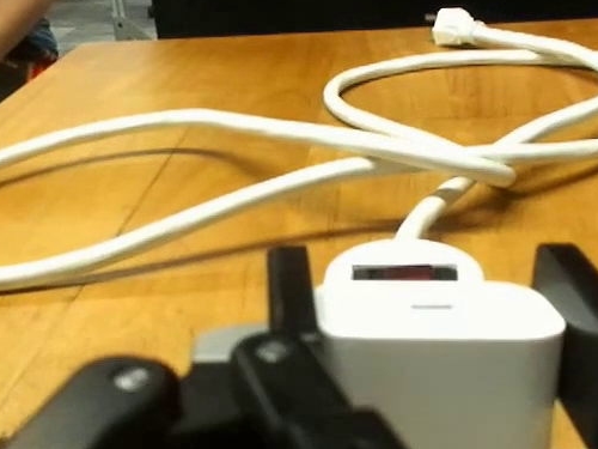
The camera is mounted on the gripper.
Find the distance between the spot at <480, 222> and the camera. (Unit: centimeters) 37.7 centimeters
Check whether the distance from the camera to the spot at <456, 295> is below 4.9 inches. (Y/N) N
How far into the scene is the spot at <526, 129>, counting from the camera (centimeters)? 40.8 centimeters
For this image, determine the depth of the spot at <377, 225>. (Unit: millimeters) 382 millimeters
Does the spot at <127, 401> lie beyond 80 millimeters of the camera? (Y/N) Y
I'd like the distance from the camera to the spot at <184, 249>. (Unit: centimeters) 37.4 centimeters
